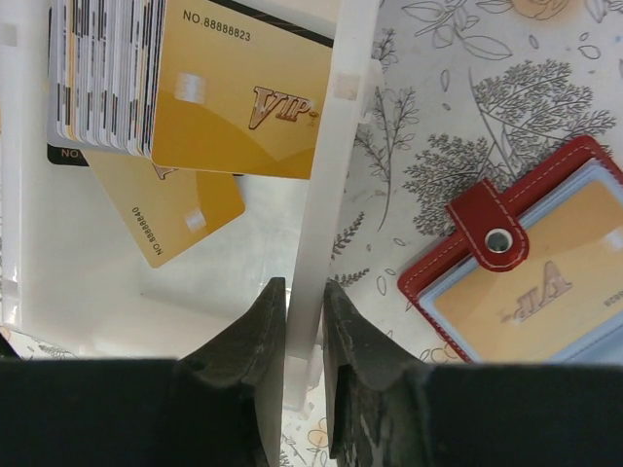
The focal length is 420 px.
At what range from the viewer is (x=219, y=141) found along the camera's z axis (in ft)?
0.472

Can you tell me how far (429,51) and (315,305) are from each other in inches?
4.92

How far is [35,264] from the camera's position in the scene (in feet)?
0.528

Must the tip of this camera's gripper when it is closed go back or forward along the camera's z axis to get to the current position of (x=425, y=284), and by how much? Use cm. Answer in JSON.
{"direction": "forward", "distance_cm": 5.0}

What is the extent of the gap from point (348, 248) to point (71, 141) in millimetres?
126

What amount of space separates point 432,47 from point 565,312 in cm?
13.0

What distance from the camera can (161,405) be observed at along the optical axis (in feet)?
0.105

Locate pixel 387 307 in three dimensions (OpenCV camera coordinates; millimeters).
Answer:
(38, 37, 210)

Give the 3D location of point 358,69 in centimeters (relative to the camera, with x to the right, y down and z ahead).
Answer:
(1.3, -4.5, 11.5)

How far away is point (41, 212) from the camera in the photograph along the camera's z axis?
0.516 feet

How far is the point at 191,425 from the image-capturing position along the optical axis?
40 mm

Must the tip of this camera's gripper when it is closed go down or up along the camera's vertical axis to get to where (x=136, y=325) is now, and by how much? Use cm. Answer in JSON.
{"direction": "down", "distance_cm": 2.8}

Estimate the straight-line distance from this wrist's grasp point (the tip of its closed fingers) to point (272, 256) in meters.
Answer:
0.070

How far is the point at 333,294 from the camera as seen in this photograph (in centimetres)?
12.5

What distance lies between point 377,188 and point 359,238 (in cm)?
2.6

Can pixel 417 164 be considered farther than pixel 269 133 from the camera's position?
Yes

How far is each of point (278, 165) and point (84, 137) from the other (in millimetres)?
68

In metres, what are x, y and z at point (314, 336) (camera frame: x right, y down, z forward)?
(0.001, 0.032, 0.132)

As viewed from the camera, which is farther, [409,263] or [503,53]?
[409,263]

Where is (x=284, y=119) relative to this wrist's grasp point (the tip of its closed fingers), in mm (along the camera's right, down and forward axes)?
(-8, -62, 4)

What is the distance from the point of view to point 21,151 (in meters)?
0.147

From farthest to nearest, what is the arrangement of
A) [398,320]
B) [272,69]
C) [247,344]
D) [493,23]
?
[398,320]
[493,23]
[272,69]
[247,344]

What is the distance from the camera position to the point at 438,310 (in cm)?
19.4

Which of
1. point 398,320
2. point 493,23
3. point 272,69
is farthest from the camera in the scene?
point 398,320

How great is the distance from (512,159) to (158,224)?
15.7 cm

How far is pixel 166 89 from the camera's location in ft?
0.433
